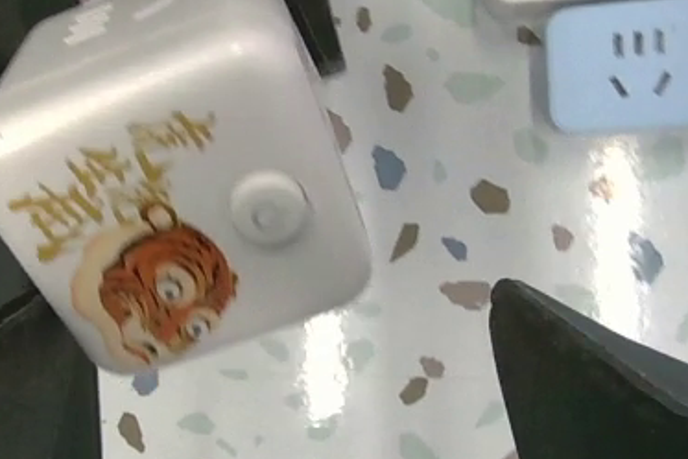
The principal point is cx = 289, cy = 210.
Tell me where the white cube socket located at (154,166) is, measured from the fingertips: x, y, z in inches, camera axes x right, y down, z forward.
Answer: (-0.8, -1.0, -1.5)
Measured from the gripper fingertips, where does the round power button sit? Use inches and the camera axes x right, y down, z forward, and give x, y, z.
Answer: (-0.1, -0.7, -1.3)
